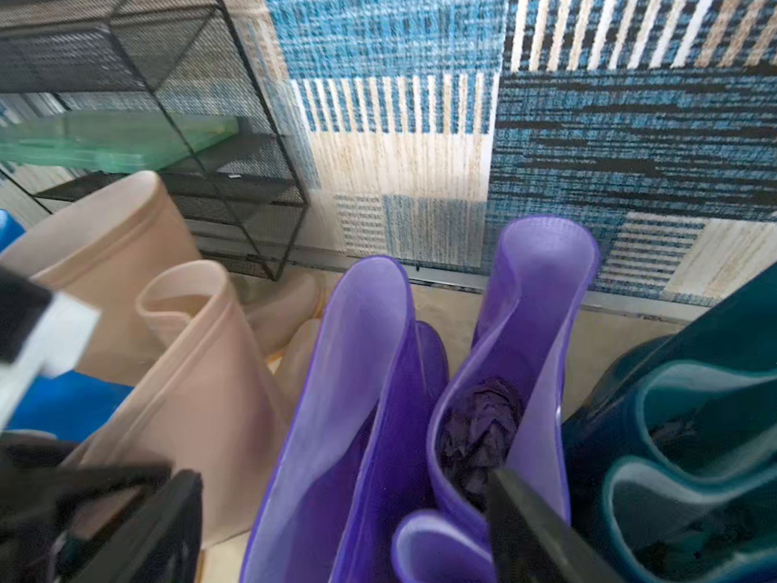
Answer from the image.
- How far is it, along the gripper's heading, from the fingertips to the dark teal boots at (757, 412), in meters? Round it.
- 0.06 meters
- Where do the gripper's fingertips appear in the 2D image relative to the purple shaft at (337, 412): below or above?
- below
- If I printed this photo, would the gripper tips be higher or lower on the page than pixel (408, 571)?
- higher
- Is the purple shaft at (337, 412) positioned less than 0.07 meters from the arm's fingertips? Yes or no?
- no
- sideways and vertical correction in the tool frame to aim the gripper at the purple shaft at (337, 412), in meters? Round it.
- left by 0.01 meters; down by 0.07 meters
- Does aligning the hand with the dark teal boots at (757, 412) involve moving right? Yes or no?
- yes
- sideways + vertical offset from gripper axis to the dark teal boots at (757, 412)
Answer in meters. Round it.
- right by 0.17 meters; down by 0.03 meters
